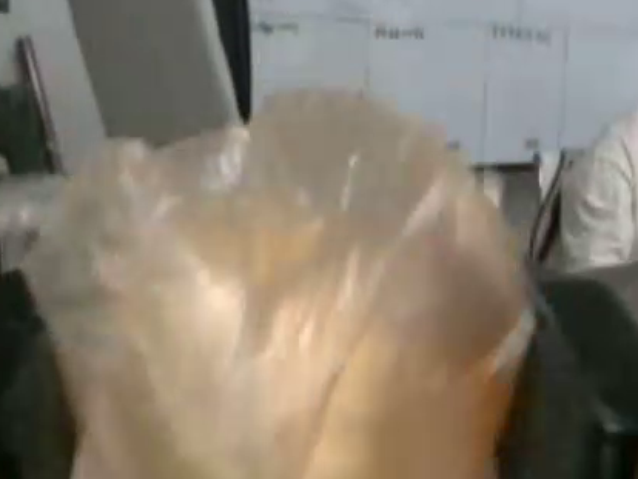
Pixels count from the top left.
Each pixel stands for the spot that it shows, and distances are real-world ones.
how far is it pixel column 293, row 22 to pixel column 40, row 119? around 0.95 meters
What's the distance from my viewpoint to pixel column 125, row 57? around 1.73 meters
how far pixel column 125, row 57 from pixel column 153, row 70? around 0.10 meters
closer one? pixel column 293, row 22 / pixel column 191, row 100 pixel column 191, row 100
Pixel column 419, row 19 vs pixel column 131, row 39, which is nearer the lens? pixel column 131, row 39
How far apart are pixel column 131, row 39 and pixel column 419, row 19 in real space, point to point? around 1.49 meters
